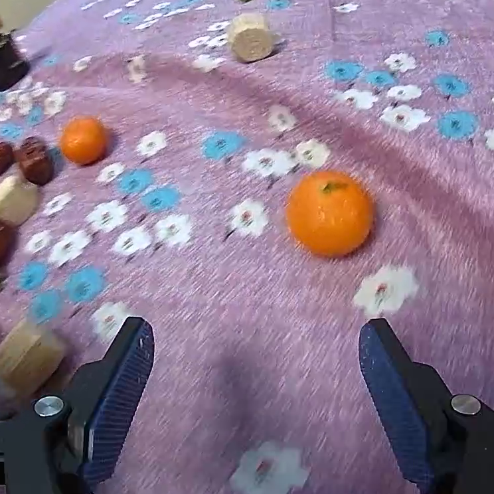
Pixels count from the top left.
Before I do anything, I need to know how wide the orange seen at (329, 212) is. 3.6 cm
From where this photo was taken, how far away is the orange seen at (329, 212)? 15.7 cm
